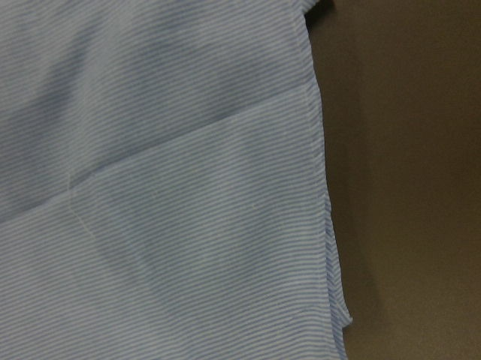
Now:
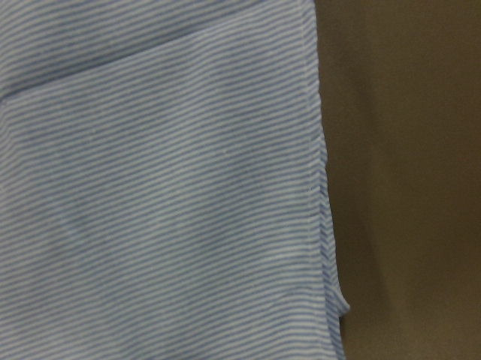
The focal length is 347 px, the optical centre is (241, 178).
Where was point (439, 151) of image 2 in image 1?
[421, 199]
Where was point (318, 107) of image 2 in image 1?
[322, 173]
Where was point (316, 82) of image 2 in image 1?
[321, 154]
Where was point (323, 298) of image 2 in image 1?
[329, 315]
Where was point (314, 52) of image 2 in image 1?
[319, 132]
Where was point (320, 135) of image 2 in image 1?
[325, 192]
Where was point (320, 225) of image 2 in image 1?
[326, 259]
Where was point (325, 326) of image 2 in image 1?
[331, 335]
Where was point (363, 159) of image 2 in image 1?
[360, 206]
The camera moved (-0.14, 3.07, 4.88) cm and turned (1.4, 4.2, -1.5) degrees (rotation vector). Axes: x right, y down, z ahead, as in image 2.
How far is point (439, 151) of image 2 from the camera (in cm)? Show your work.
Match in image 1: (421, 199)
Lens distortion: small
With the camera's turn undone = (421, 199) rotated by (-1.4, -4.2, 1.5) degrees = (389, 211)
Parallax in y = 211 − 151 = 60 px
Pixels from centre = 211 − 178 = 33 px
Depth = (focal length × move down − pixels from centre × move ahead) ÷ parallax = (347 × 3.07 − 33 × 4.88) ÷ 60 = (1065.29 − 161.04) ÷ 60 = 904.25 ÷ 60 = 15.1 cm
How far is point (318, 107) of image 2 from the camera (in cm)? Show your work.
Match in image 1: (322, 173)
Lens distortion: small
With the camera's turn undone = (322, 173) rotated by (-1.4, -4.2, 1.5) degrees = (296, 183)
Parallax in y = 183 − 107 = 76 px
Pixels from centre = 183 − 178 = 5 px
Depth = (focal length × move down − pixels from centre × move ahead) ÷ parallax = (347 × 3.07 − 5 × 4.88) ÷ 76 = (1065.29 − 24.4) ÷ 76 = 1040.89 ÷ 76 = 13.7 cm
